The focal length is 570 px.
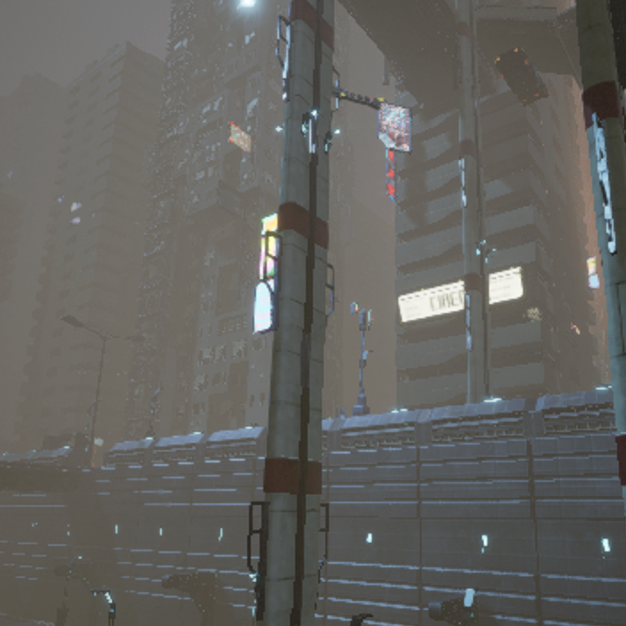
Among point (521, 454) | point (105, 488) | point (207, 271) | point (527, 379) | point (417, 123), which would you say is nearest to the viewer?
point (521, 454)

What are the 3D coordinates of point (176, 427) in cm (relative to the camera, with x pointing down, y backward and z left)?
(1324, -6545, 1497)

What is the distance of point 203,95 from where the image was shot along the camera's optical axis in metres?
81.6

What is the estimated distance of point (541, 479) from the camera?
24.4 metres

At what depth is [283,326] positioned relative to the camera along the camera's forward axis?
19.4m

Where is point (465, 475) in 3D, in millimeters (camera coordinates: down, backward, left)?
(8063, -26669, -7533)

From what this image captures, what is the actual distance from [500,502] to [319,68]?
20.3m

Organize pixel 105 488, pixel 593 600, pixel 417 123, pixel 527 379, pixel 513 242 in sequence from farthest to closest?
pixel 417 123, pixel 105 488, pixel 513 242, pixel 527 379, pixel 593 600

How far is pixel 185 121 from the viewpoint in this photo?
7622 cm

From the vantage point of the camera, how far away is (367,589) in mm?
28347

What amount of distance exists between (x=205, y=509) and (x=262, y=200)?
35.4 metres

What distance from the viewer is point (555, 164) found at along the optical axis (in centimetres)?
4916

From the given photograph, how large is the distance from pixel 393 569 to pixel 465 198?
857 inches

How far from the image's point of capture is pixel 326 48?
80.7 ft

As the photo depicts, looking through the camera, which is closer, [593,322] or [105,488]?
[105,488]

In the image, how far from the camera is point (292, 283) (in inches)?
786

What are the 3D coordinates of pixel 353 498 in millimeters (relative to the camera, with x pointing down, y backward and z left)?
(10357, -30551, -2292)

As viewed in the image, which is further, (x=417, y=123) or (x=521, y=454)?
(x=417, y=123)

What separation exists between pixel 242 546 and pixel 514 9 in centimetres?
3972

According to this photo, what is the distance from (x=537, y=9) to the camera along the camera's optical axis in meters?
38.1

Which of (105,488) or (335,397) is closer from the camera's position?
(105,488)

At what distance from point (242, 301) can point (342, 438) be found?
3593 centimetres

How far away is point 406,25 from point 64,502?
1798 inches
